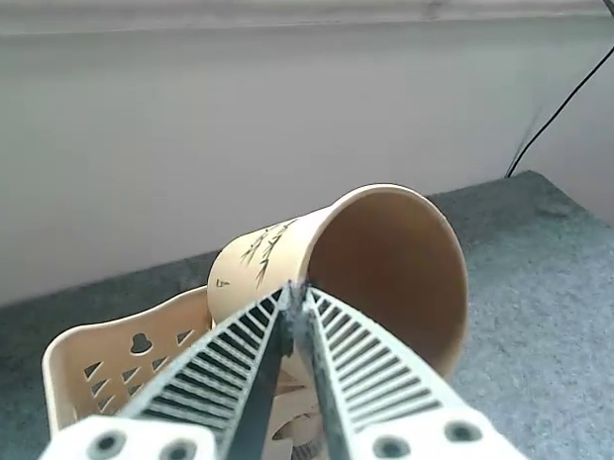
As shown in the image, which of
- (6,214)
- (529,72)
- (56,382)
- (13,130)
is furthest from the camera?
(529,72)

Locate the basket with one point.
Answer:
(113, 371)

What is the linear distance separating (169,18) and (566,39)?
492mm

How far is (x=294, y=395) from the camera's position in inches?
7.55

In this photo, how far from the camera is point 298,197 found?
0.503m

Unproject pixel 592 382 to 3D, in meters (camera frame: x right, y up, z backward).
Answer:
(0.254, -0.135, -0.396)

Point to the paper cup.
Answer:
(369, 273)

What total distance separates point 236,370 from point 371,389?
3.0cm

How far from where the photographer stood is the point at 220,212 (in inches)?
18.24

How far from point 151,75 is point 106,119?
0.049 meters

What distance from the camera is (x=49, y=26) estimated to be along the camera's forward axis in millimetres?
281

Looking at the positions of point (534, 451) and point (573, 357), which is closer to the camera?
point (534, 451)

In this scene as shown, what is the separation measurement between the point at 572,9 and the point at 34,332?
0.644 metres

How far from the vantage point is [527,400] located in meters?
0.378

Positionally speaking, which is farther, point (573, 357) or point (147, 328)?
point (573, 357)

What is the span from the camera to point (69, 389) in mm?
212

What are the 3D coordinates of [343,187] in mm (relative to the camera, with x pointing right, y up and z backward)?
(43, 50, -527)

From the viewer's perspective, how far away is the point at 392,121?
19.70 inches

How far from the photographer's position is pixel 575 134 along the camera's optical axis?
696 mm
